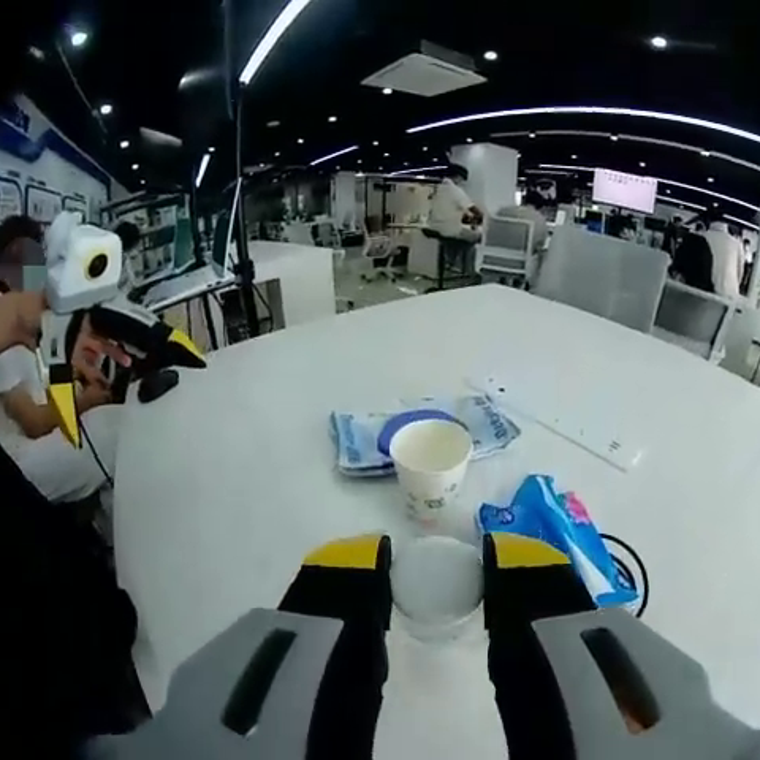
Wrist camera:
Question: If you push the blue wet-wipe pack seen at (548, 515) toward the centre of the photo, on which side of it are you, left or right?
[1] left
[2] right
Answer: 2

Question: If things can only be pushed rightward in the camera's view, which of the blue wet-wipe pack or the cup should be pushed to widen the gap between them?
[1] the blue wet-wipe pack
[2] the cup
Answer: 1

